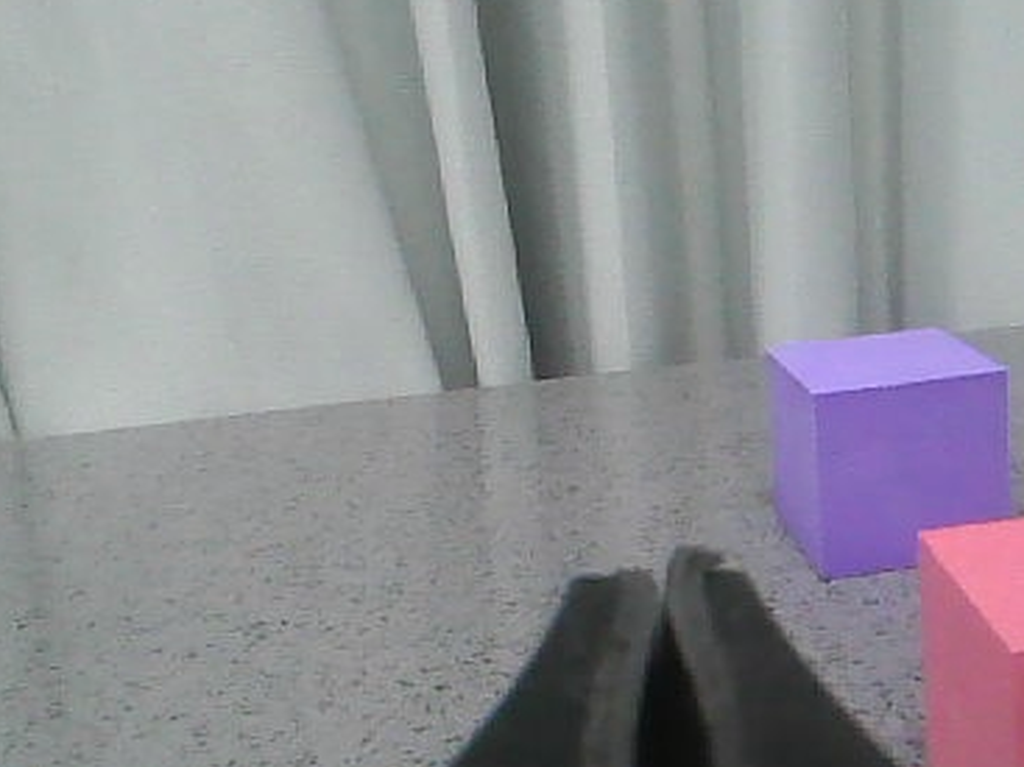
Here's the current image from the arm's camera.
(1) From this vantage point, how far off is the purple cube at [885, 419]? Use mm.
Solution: 409 millimeters
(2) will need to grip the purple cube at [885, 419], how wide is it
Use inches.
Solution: 2.9 inches
